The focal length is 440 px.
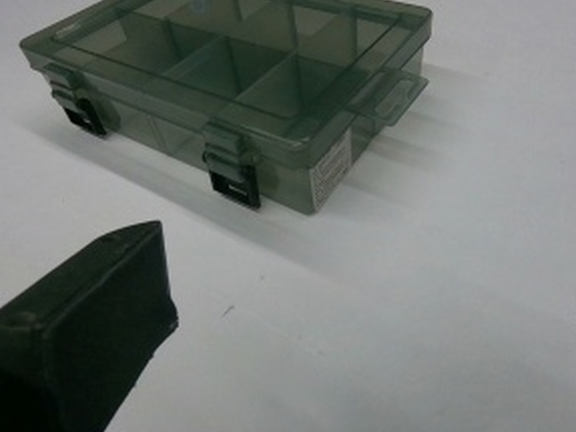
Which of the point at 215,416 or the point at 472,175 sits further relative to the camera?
the point at 472,175

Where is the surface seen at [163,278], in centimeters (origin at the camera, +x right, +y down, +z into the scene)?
(-2.4, 1.2, 9.1)

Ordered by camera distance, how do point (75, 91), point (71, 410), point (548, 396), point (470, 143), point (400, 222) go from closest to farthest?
1. point (71, 410)
2. point (548, 396)
3. point (400, 222)
4. point (470, 143)
5. point (75, 91)

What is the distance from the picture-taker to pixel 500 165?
0.211m

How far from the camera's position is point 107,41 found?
0.299 metres

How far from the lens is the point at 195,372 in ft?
0.548

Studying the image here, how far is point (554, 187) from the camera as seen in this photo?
197 mm

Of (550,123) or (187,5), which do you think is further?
(187,5)

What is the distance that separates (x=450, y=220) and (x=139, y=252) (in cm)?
15.1

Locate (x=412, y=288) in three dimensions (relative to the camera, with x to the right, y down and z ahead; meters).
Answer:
(0.051, 0.030, 0.175)

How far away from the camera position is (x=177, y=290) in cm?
19.3

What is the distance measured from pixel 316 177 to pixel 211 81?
0.103 m

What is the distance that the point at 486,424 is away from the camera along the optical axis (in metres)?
0.138

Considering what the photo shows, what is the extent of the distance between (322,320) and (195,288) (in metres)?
0.057

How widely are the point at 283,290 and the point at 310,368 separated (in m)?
0.036

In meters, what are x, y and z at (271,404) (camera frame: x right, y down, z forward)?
(-0.005, 0.066, 0.155)

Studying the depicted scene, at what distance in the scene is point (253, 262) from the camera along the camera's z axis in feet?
0.643

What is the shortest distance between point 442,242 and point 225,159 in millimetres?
103

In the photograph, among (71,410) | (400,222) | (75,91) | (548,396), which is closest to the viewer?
(71,410)

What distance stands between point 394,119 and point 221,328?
117mm

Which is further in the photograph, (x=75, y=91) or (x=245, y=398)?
(x=75, y=91)

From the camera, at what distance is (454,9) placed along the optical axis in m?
0.324

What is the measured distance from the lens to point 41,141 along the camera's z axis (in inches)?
10.94
